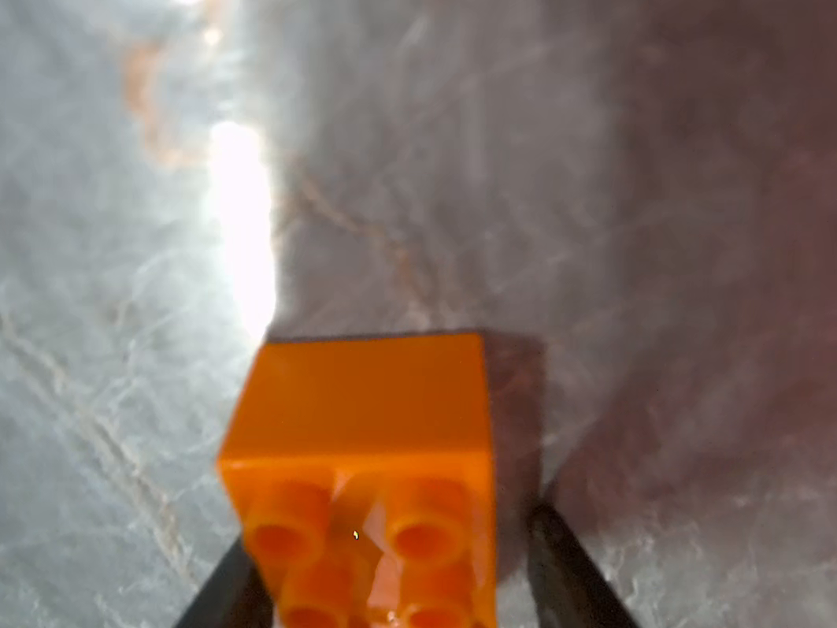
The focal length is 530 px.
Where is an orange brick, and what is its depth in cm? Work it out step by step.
Location: (354, 465)
Edges: (242, 530), (494, 524)
Apparent size = √((494 - 242)² + (530 - 524)²) = 252 px
Real size ≈ 3.0 cm
Depth = focal length × real size / apparent size = 530 × 3.0 / 252 = 6.3 cm
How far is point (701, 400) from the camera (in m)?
0.078
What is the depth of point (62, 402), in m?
0.086
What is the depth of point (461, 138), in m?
0.060
